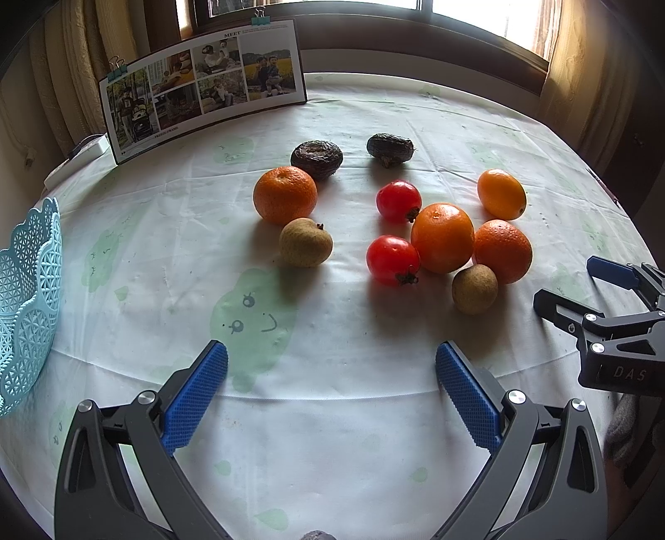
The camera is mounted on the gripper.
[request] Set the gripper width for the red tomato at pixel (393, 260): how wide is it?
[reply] 0.026 m
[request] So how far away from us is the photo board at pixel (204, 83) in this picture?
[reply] 0.239 m
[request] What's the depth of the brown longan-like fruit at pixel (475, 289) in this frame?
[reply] 0.109 m
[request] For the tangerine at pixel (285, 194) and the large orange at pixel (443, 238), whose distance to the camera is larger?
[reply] The tangerine
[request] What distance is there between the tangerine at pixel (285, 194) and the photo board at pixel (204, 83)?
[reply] 0.269 m
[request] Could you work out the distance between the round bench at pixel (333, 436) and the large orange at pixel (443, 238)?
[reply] 0.104 m
